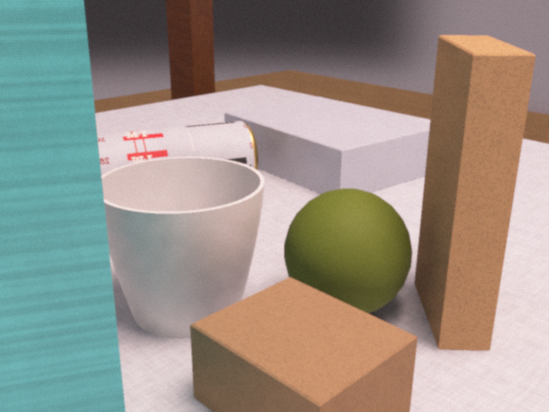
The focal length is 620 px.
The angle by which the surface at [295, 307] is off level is 0°.
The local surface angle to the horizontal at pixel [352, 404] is 90°.
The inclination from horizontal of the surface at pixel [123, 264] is 79°.
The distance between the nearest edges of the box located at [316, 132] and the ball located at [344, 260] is 13 cm.
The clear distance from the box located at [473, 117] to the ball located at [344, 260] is 1 cm.
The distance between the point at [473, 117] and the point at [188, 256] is 14 cm.
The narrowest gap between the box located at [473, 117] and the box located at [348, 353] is 5 cm.
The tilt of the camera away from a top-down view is 69°.
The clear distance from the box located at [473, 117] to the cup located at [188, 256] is 9 cm.
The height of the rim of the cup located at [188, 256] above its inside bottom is 7 cm.
